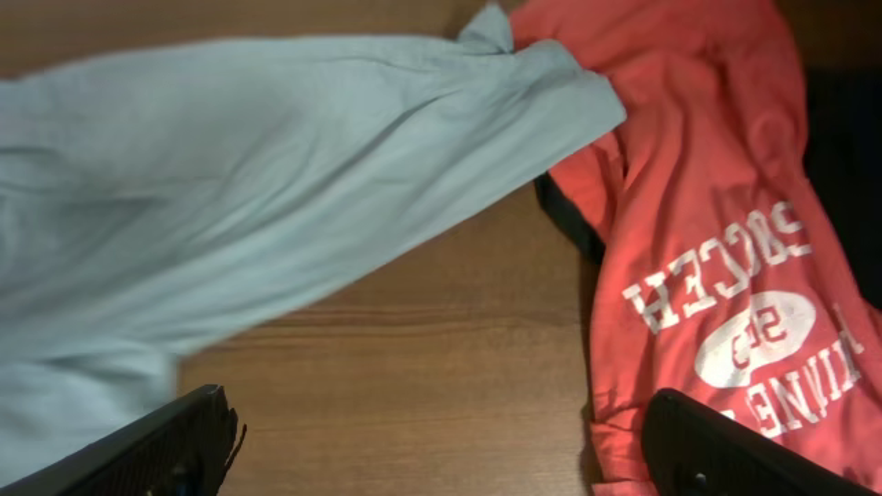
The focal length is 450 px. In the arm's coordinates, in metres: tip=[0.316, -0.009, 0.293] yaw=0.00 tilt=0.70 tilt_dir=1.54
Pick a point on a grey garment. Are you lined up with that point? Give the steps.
Grey garment: pixel (230, 170)
Where the gripper would land if it went straight down: (429, 381)
Error right in the image ≈ -0.191 m
Error up in the image ≈ 0.190 m
Image right, in the arm's axes = (cos(yaw), sin(yaw)) = (cos(0.00), sin(0.00)) = (1.000, 0.000)
Image up, in the arm's axes = (-sin(yaw), cos(yaw)) = (0.000, 1.000)
Move = error right × image right + error up × image up = -0.191 × (1.000, 0.000) + 0.190 × (0.000, 1.000) = (-0.191, 0.190) m
New position = tip + move = (0.316, -0.009) + (-0.191, 0.190) = (0.125, 0.181) m
Distance to move = √((-0.191)² + 0.190²) = 0.269 m
Lined up (within 0.02 m)? 0.269 ≥ 0.02, so no
